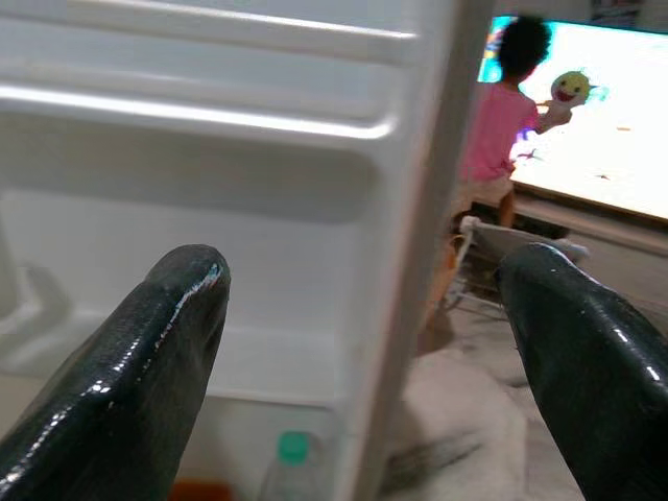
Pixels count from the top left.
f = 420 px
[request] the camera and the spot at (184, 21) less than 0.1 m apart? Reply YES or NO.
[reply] NO
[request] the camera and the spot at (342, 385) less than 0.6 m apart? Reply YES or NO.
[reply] YES
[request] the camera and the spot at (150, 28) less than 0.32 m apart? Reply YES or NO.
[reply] YES
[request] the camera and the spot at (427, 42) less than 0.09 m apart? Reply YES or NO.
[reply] NO
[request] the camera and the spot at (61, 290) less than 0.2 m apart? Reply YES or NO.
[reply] NO
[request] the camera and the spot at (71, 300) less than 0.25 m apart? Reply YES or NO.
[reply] NO
